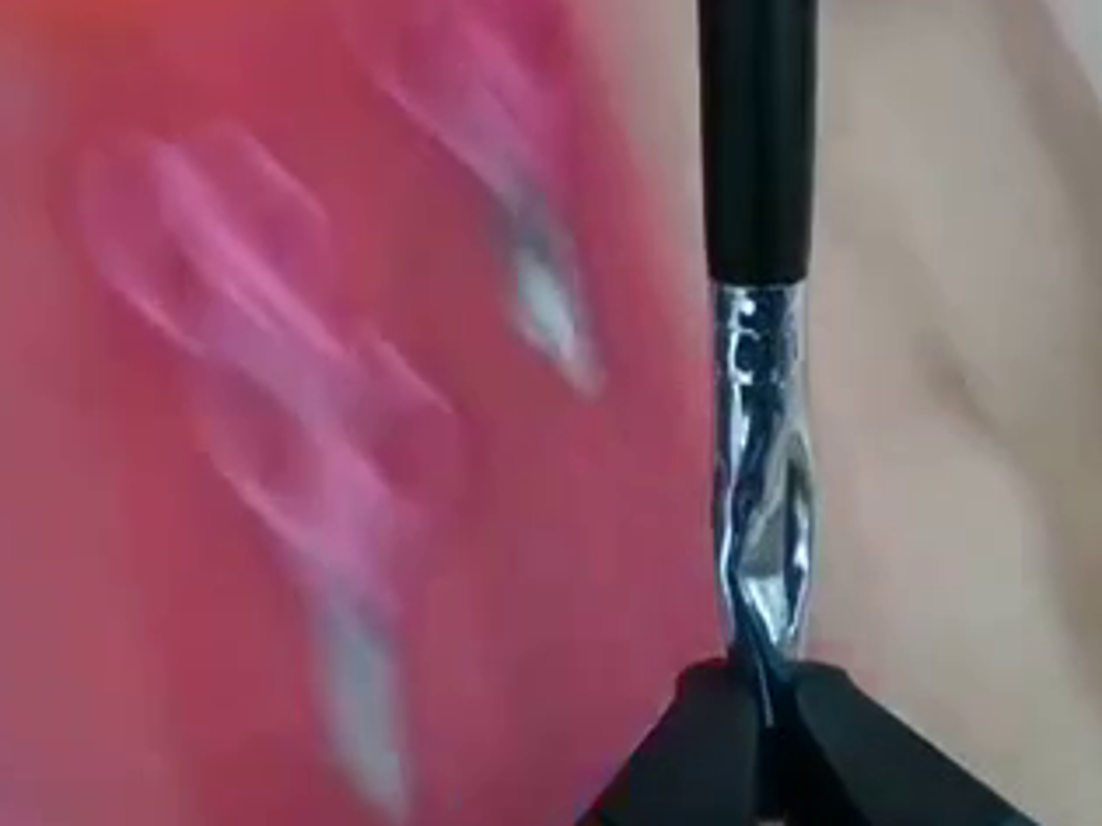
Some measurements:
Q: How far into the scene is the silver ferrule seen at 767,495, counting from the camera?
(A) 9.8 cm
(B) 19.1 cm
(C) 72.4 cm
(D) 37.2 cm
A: A
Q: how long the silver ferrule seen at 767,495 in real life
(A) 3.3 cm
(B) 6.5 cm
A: A
